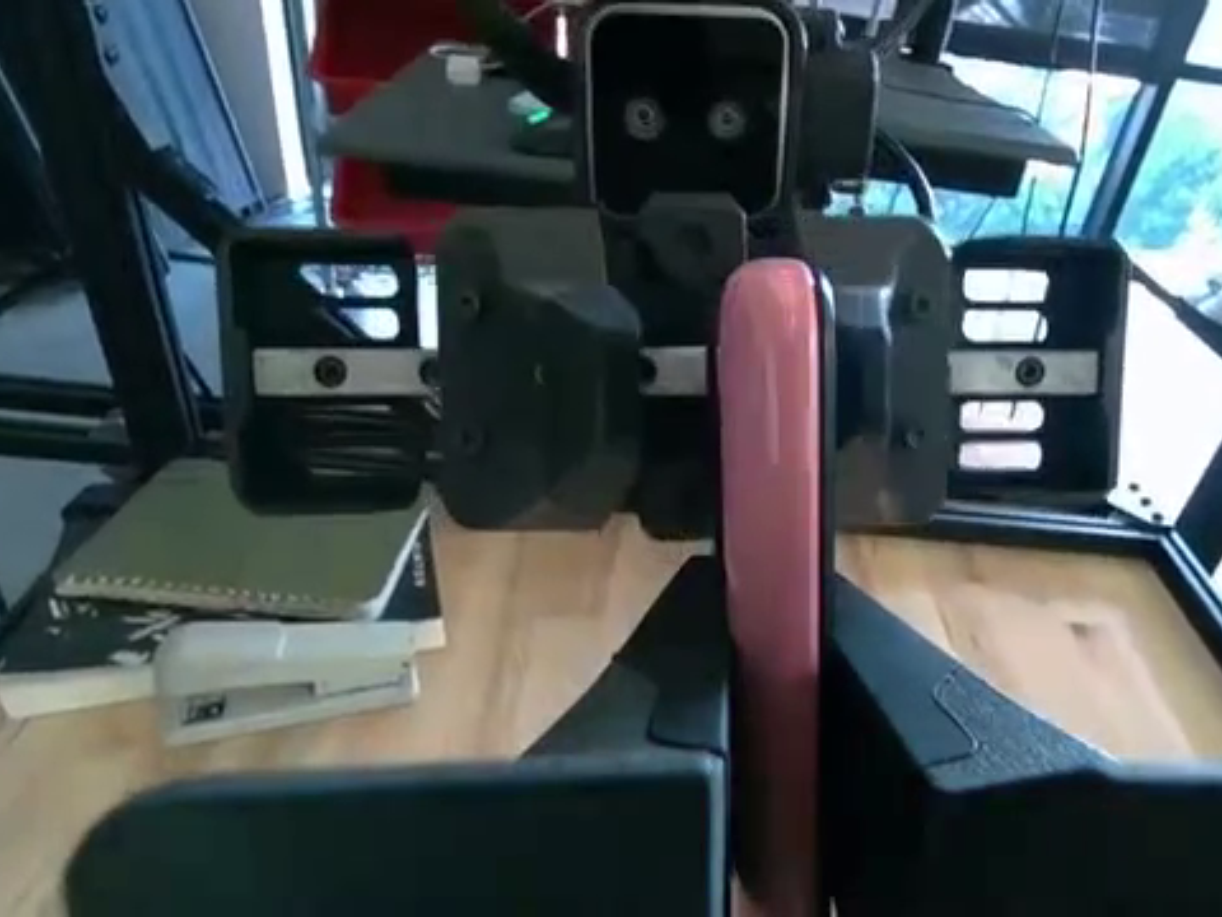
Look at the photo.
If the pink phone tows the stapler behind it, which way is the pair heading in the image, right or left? right
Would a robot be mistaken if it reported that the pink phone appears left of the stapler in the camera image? yes
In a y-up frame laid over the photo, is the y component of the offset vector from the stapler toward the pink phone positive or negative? positive
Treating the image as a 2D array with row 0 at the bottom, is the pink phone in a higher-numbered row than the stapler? yes
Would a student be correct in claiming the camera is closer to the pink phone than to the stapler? yes
